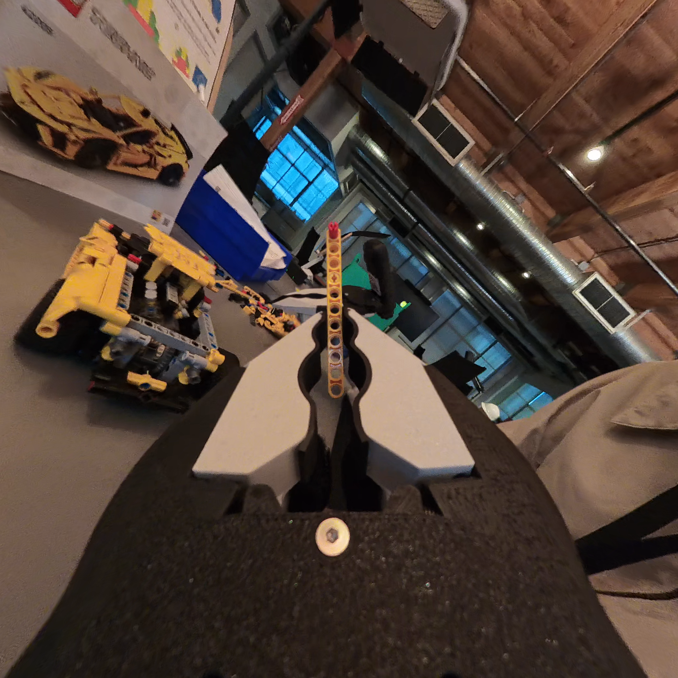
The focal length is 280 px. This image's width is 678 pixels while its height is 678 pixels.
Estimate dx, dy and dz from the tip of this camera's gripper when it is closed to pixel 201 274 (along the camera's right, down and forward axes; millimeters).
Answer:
(-125, -45, 106)

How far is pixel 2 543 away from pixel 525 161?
4.752 meters

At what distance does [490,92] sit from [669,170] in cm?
168.2

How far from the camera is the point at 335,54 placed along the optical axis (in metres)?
3.793

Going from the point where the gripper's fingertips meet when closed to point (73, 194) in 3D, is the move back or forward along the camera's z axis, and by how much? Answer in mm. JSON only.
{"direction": "forward", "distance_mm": 183}

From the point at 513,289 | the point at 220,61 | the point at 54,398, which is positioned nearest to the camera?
the point at 54,398

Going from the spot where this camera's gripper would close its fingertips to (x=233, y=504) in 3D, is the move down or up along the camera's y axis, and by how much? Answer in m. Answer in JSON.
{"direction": "down", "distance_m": 0.048}

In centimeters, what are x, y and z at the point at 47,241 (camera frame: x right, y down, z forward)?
(-25.3, -8.4, 24.7)

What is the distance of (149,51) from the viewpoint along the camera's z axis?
292mm

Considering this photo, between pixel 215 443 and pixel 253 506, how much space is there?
0.020m

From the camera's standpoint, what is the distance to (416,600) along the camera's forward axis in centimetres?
4.3

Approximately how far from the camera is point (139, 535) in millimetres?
53

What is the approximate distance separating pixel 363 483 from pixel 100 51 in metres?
0.480

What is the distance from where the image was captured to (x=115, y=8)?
0.249 meters

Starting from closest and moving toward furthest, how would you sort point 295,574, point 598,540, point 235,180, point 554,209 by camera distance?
point 295,574
point 598,540
point 235,180
point 554,209

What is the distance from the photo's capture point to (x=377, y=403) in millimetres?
82

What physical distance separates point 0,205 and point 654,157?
4020 mm

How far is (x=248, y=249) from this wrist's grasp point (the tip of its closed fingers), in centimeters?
46.6

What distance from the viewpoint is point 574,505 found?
26.9 centimetres

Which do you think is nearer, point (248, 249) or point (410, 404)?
point (410, 404)

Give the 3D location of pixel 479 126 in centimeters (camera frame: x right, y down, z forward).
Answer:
(181.4, -275.0, 367.7)

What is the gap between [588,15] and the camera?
6.849 feet

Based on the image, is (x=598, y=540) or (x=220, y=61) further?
(x=220, y=61)

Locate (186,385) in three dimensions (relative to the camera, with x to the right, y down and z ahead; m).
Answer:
(-0.112, 0.034, 0.209)

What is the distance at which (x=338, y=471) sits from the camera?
30.3 centimetres

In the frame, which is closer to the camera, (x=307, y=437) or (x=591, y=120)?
(x=307, y=437)

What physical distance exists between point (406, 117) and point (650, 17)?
193.0 cm
